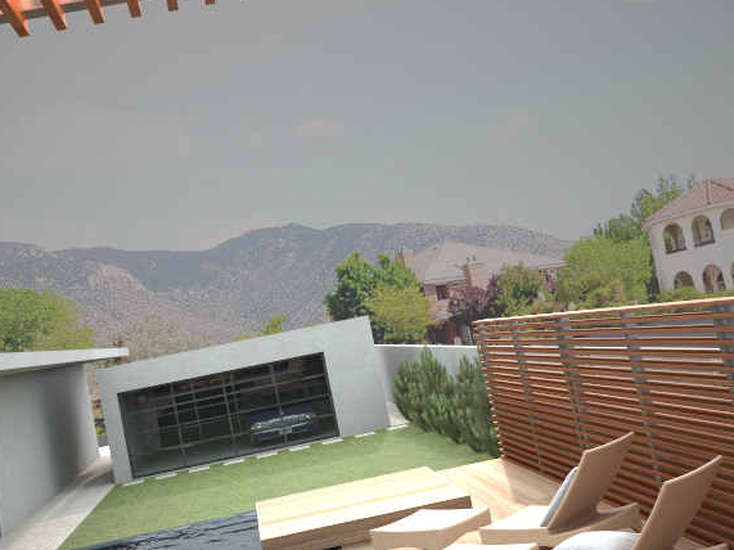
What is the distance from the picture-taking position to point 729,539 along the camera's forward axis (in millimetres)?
7930

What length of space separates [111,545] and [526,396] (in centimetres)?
526

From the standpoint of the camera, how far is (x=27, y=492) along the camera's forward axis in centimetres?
2420

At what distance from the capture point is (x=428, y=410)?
77.6ft

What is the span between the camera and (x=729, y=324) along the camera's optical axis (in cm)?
722

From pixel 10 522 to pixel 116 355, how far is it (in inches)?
439

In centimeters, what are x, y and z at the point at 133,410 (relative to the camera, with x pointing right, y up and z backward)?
(-570, -330, -2757)

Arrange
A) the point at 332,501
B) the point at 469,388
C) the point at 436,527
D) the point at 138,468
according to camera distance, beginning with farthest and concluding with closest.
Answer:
the point at 138,468, the point at 469,388, the point at 332,501, the point at 436,527

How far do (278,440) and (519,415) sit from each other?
15529mm

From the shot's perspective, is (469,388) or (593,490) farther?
(469,388)

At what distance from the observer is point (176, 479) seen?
1007 inches

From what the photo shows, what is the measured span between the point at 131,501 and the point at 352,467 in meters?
4.81

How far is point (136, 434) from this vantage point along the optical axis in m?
27.5

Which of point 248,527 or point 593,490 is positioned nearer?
point 593,490

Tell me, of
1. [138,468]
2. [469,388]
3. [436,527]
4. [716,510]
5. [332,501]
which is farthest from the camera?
[138,468]

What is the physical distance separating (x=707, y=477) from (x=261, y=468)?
18.3 meters

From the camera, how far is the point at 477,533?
10.2 m

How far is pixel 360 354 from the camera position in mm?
28152

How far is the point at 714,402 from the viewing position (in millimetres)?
7744

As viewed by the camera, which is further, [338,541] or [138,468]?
[138,468]

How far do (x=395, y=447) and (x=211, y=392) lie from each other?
20.5ft

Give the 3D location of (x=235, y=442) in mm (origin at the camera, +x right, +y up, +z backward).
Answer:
(-3213, -4089, -27815)

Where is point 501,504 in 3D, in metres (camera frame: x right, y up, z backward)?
(1.32, -2.25, -11.38)
